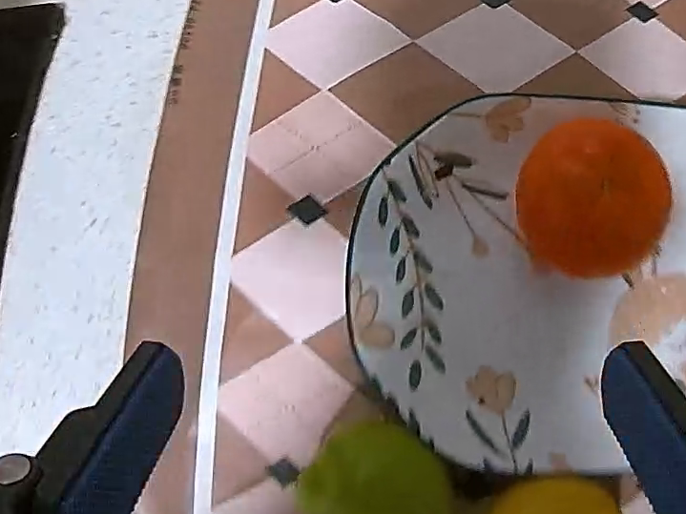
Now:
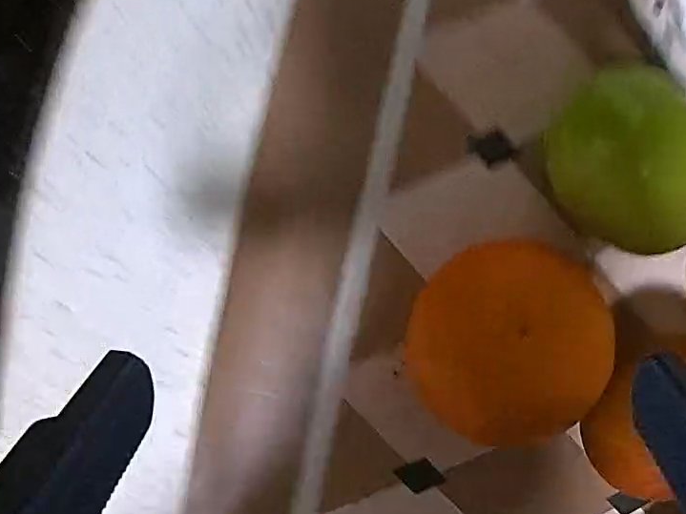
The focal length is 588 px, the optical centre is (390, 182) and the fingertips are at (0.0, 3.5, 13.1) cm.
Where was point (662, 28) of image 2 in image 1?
[409, 362]
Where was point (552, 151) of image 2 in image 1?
[303, 496]
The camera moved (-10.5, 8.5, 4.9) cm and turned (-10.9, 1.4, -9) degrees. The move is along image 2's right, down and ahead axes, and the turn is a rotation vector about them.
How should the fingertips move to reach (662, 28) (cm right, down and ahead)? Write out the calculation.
Match in image 1: (409, 362)
Lens distortion: too large to triangulate
Estimated depth ≈ 18.9 cm
Right of the camera ≈ 9.7 cm
Down from the camera ≈ -5.5 cm
From the fingertips = (right, down, depth) - fingertips = (9.7, -5.5, 18.9) - (0.0, 3.5, 13.1) = (9.7, -9.0, 5.8) cm
Would closing now pinch that exact spot? no
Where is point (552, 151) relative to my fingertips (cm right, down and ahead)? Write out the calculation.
Match in image 1: (303, 496)
Lens distortion: too large to triangulate
Estimated depth ≈ 17.1 cm
Right of the camera ≈ 4.9 cm
Down from the camera ≈ -0.9 cm
From the fingertips = (right, down, depth) - fingertips = (4.9, -0.9, 17.1) - (0.0, 3.5, 13.1) = (4.9, -4.4, 4.0) cm
Would closing now pinch that exact spot? no
